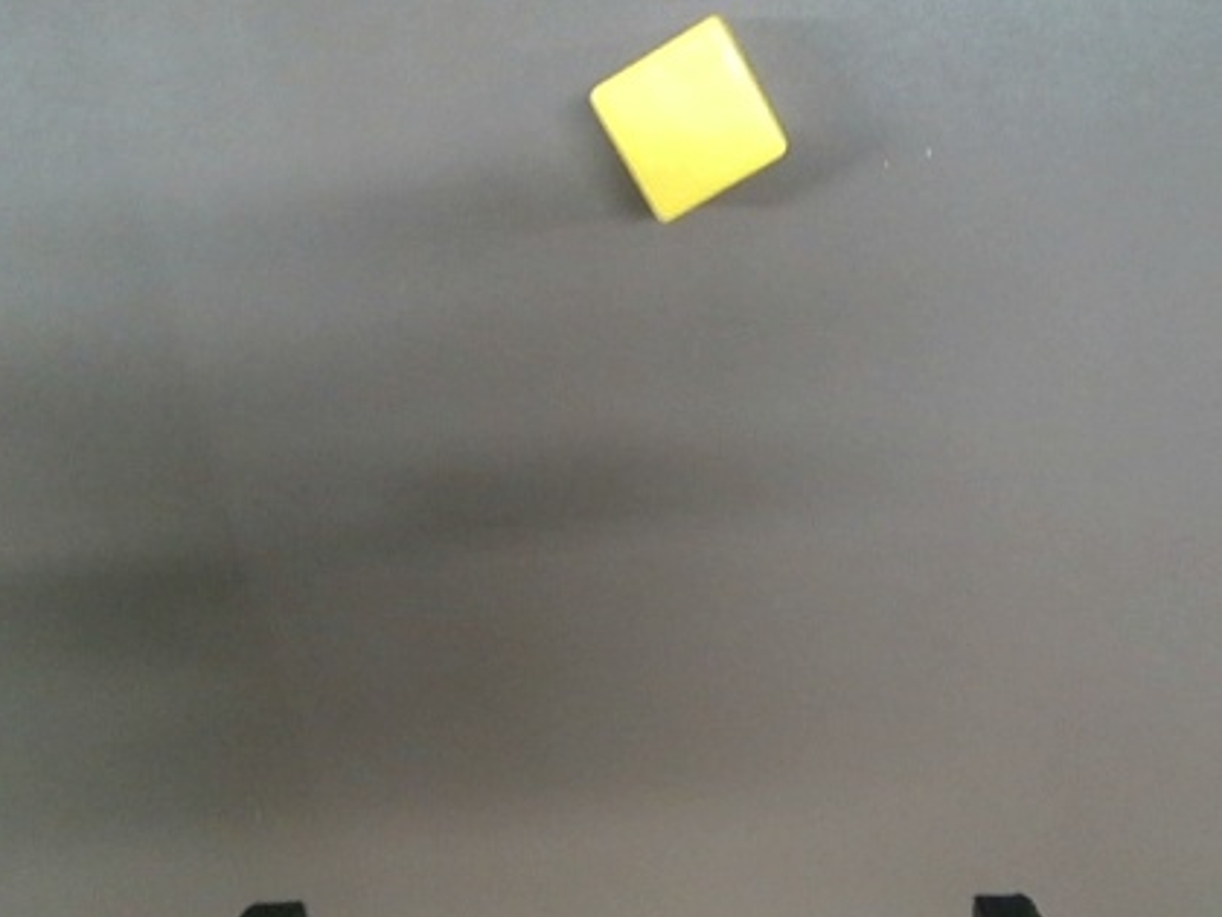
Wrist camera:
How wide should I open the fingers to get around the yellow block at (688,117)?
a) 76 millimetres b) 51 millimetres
b
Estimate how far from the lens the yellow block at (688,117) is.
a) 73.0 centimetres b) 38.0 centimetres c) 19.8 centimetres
b
